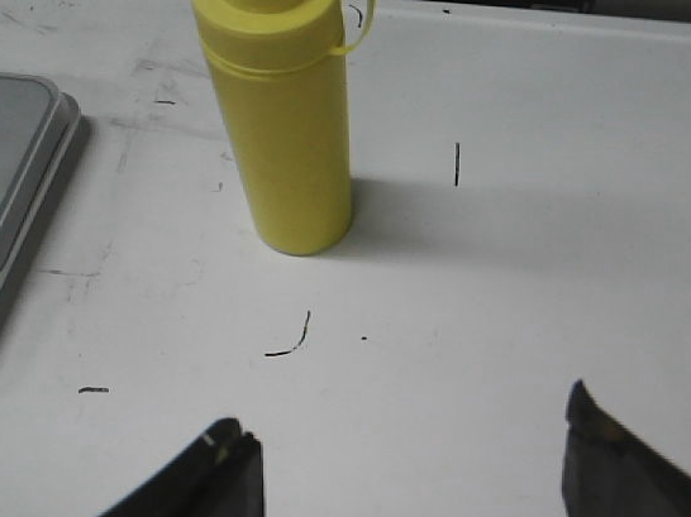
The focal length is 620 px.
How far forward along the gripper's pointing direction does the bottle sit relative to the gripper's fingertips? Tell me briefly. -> 6.7 inches forward.
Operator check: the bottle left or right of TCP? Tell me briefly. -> Left, no doubt.
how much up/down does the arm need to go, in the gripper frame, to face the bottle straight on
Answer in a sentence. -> Offset is 2.8 inches up.
